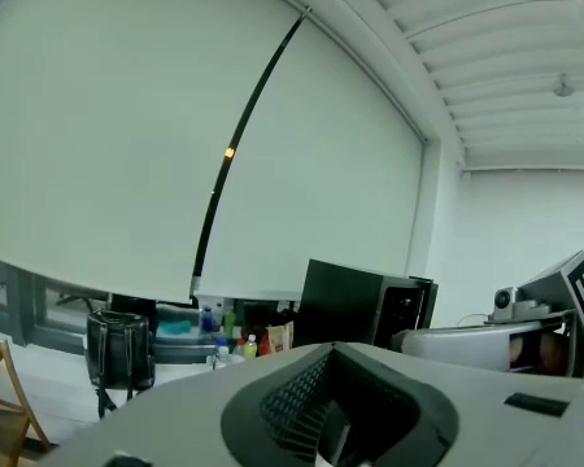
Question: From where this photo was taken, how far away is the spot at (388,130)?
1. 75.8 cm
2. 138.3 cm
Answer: 2

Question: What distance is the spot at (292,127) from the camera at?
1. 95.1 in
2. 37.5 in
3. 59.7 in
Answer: 2

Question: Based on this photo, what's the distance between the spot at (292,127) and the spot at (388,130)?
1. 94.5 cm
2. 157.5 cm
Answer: 1

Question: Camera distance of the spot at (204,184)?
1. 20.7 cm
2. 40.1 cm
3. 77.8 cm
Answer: 3

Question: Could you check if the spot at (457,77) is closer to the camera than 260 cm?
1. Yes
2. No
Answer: 1

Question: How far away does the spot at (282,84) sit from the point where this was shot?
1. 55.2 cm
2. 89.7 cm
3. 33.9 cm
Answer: 2

